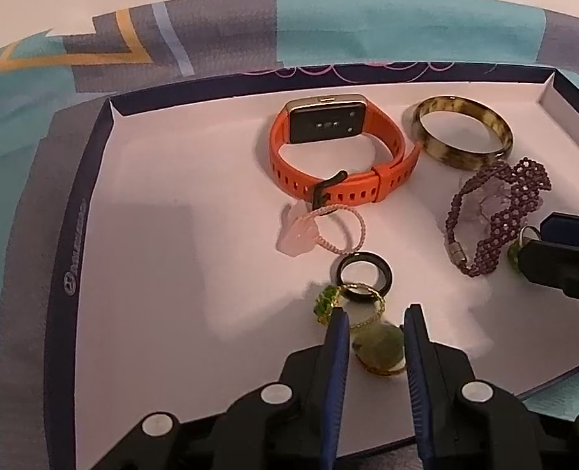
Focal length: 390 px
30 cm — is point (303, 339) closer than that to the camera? Yes.
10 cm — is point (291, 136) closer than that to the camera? No.
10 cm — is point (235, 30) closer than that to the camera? No.
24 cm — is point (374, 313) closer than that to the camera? Yes.
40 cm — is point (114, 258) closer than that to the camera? Yes.
